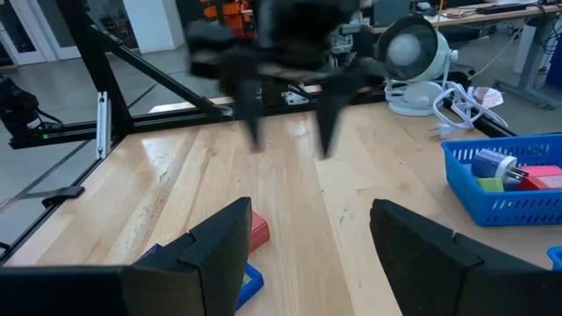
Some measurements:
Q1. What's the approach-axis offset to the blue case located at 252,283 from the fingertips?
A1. 12.4 cm

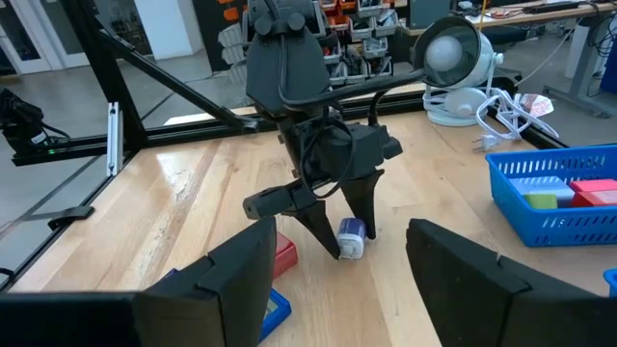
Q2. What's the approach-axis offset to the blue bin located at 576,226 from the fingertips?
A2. 16.1 cm

